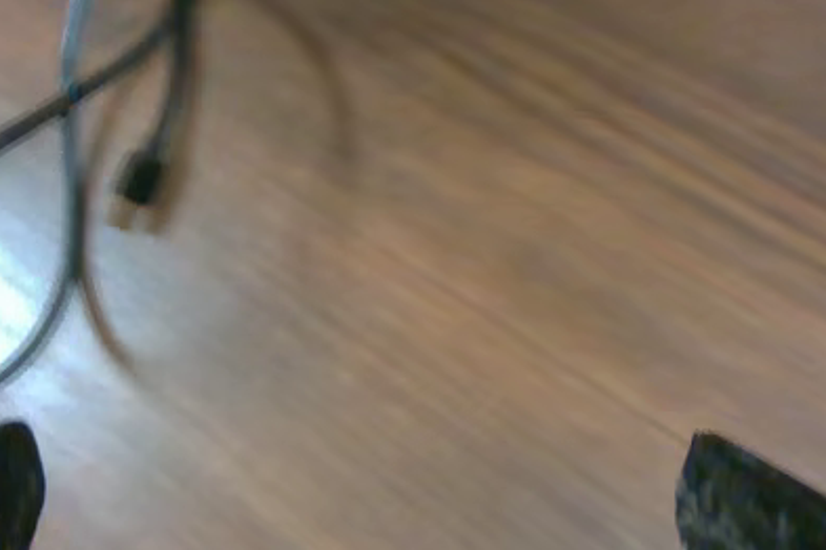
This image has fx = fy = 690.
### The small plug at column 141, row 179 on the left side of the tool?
Yes

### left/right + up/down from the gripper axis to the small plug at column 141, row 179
Left: 0.093 meters, down: 0.031 meters

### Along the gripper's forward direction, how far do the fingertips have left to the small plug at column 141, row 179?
0.188 meters

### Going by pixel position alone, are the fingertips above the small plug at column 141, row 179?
No

